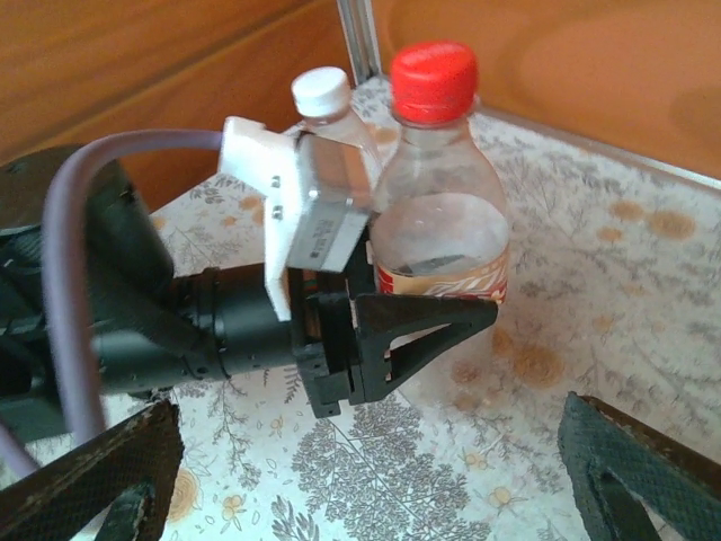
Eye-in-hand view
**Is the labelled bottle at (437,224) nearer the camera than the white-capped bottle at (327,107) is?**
Yes.

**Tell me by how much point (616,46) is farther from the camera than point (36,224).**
~315 mm.

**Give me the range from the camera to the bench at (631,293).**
~373 mm.

